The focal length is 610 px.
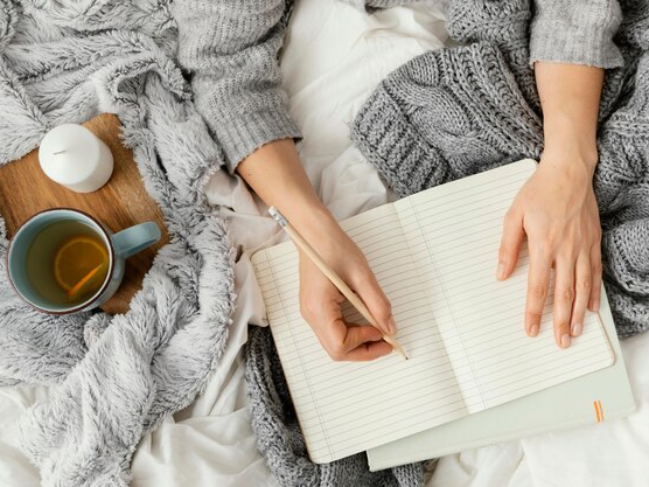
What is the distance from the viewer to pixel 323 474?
74 cm

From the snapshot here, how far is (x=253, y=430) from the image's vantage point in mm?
769

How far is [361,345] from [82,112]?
19.0 inches

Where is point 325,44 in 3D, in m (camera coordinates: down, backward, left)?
(-0.28, -0.87, 0.00)

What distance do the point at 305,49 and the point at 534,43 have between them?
319mm

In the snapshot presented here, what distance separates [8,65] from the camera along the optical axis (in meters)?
0.82

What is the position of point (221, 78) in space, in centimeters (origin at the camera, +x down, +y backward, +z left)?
(-22, -82, 14)

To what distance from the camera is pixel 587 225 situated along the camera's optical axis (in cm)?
76

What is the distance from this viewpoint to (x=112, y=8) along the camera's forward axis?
0.83 meters

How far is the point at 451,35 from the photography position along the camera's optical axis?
2.84ft

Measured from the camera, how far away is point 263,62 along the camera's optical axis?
826 mm

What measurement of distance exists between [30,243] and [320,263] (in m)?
0.33

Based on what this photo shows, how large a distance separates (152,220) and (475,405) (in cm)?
47

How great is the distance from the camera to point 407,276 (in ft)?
2.51

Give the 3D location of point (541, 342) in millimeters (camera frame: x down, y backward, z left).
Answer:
(121, -742, -265)

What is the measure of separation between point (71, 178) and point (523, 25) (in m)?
0.63

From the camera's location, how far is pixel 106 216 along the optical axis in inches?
30.8

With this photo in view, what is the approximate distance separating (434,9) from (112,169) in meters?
0.52
